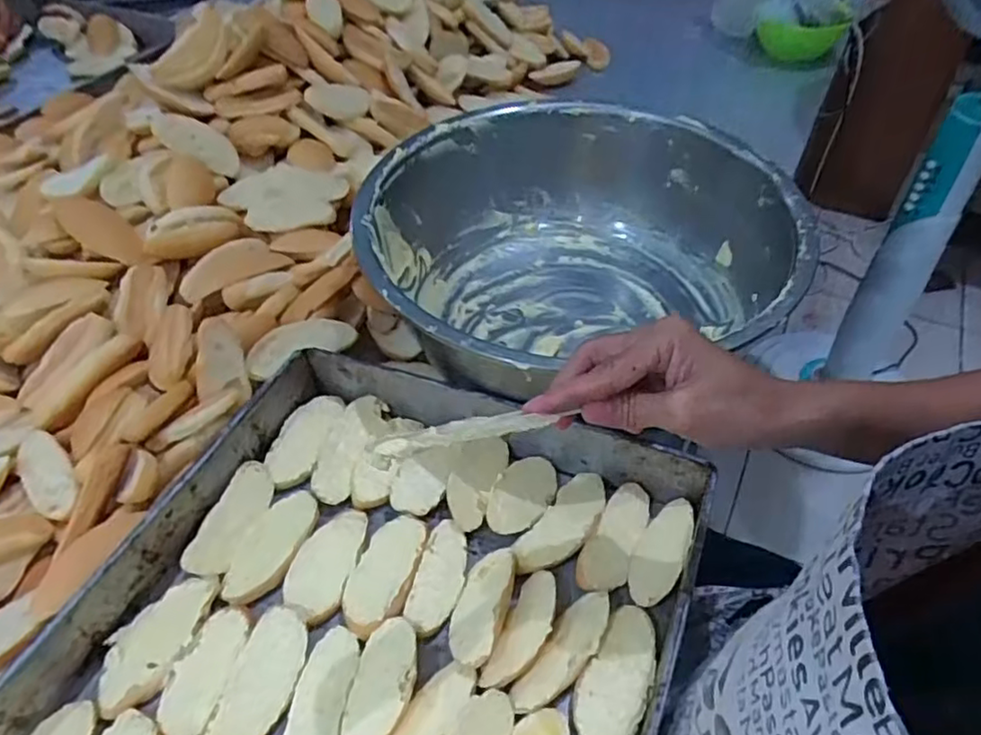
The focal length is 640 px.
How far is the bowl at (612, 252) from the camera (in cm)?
62.9
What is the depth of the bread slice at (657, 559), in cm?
48.5
